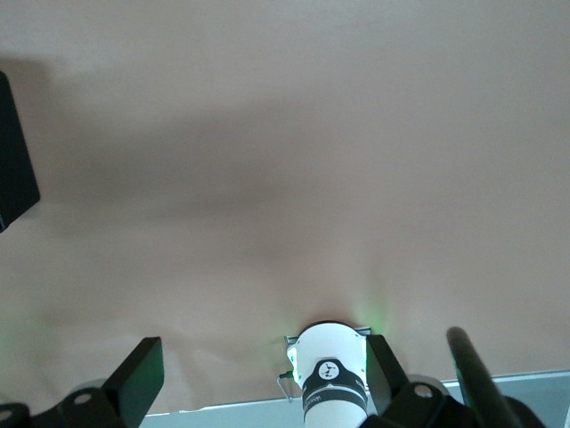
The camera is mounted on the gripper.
1. Please tell me the depth of the spot at pixel [182, 302] as seen from the camera. In inches, please. A rough figure will do.
29 in
2. How far back from the lens is the spot at pixel [186, 143] (inches)? A rough figure will do.
23 in
3. Can you tell if the spot at pixel [16, 225] is more than 50 in away from the camera?
No
4. What is the depth value of the spot at pixel [275, 83] (inches)? A rough figure will do.
21 in
5. Is the spot at pixel [324, 220] less than 47 in from the camera?
Yes
